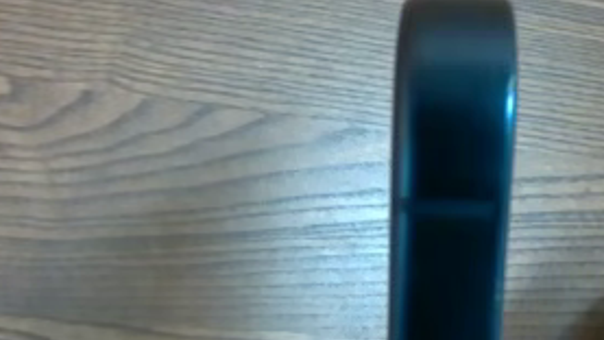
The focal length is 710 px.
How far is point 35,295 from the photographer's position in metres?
0.381

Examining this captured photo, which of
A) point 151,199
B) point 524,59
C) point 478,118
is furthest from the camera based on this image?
point 524,59

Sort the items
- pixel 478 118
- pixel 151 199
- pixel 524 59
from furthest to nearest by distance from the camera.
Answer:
pixel 524 59
pixel 151 199
pixel 478 118

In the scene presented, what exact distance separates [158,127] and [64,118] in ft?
0.155

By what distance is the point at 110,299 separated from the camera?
0.383 metres

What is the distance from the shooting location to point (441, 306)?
0.061 meters

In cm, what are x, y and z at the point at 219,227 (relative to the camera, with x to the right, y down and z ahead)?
(-4.3, 3.2, 39.2)

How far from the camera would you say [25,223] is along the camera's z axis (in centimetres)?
38.6

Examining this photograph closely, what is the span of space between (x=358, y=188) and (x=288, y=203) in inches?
1.57

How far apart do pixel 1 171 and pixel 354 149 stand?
0.184 m

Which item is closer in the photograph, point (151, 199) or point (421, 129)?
point (421, 129)

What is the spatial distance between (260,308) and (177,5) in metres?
0.170

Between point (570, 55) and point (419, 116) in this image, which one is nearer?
point (419, 116)

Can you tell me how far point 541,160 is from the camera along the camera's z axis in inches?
16.14

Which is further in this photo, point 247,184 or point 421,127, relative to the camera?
point 247,184

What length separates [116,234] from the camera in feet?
1.274

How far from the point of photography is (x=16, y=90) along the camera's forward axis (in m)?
0.395

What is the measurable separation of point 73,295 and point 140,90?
0.114m

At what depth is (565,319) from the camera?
399 mm

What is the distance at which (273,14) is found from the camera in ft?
1.346

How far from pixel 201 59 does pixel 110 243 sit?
11.0 cm

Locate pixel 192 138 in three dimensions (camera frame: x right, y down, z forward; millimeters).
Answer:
(-57, -16, 398)

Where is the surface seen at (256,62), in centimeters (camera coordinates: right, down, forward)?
(-2.3, -5.8, 40.6)
